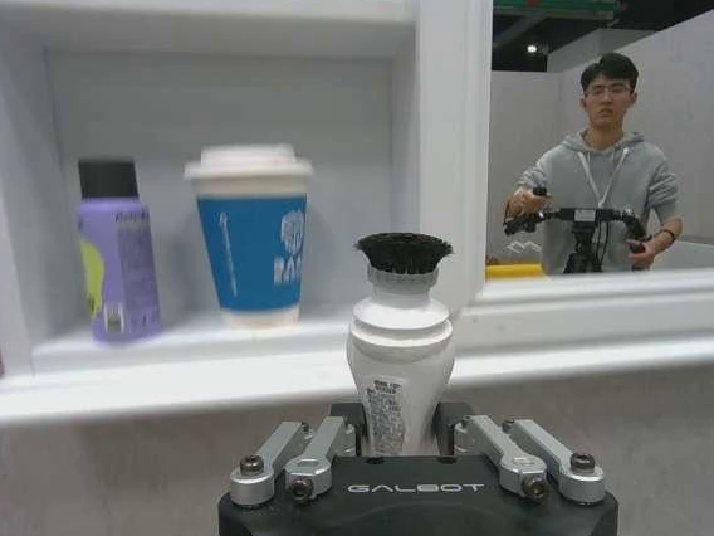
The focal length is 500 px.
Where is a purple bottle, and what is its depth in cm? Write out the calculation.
Pixel: (113, 218)
Edge pixels: (106, 159), (127, 339)
Apparent size = √((127 - 106)² + (339 - 159)²) = 181 px
Physical size ≈ 11.8 cm
Distance from the camera = focal length · physical size / apparent size = 500 · 11.8 / 181 = 32.6 cm
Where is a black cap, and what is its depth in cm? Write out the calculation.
Pixel: (104, 179)
Edge pixels: (108, 160), (108, 196)
Apparent size = 196 - 160 = 36 px
Physical size ≈ 2.3 cm
Distance from the camera = focal length · physical size / apparent size = 500 · 2.3 / 36 = 31.9 cm
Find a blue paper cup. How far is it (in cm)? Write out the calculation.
Pixel: (250, 186)
Edge pixels: (248, 147), (252, 325)
Apparent size = √((252 - 248)² + (325 - 147)²) = 178 px
Physical size ≈ 12.3 cm
Distance from the camera = focal length · physical size / apparent size = 500 · 12.3 / 178 = 34.6 cm
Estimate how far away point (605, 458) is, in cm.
54.4
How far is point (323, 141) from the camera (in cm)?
41.7
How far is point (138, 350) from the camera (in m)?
0.34
